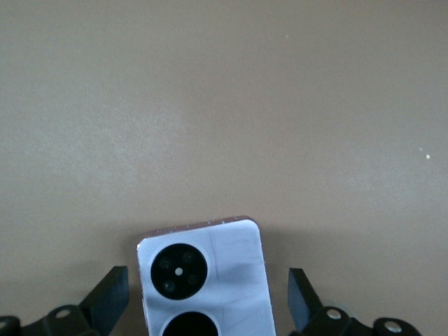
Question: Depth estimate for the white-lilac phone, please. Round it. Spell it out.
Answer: Fourteen centimetres

